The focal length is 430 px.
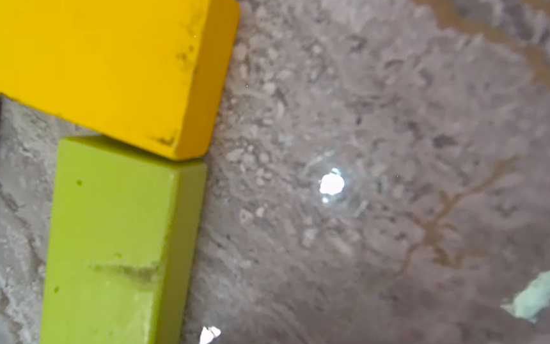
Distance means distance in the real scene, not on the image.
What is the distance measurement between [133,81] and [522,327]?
0.262 ft

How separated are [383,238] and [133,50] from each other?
0.189 feet

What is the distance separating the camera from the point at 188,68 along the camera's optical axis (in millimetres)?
76

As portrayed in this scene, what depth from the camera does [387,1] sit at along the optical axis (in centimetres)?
8.2

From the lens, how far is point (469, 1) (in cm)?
7.9

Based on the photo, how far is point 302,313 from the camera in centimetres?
9.1

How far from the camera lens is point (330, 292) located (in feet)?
0.29

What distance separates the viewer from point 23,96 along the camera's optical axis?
0.09 meters

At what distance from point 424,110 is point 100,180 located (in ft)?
0.20

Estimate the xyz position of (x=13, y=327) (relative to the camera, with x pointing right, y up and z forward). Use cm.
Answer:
(-7.7, -4.3, 11.4)

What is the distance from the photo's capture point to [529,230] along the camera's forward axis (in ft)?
0.26

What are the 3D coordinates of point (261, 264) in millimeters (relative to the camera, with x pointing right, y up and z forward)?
(-3, -18, 93)

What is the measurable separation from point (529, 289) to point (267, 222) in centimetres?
4.6

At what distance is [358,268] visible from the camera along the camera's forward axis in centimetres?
8.8

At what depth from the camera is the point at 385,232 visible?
0.09 metres

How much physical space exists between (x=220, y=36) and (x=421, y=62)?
36 millimetres

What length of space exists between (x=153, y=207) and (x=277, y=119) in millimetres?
30

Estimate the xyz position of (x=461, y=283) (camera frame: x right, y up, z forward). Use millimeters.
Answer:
(32, -19, 84)
